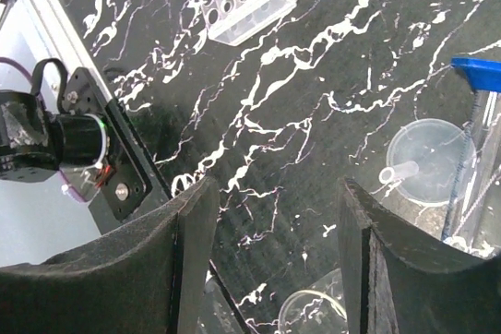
How much does the wrist need to advance for the fingertips to be even with the blue cap? (Unit: millimetres) A rough figure will do.
=> 90
How far do I shift left or right to line up with the blue cap? (Unit: millimetres) A rough figure will do. Count right as positive.
=> 123
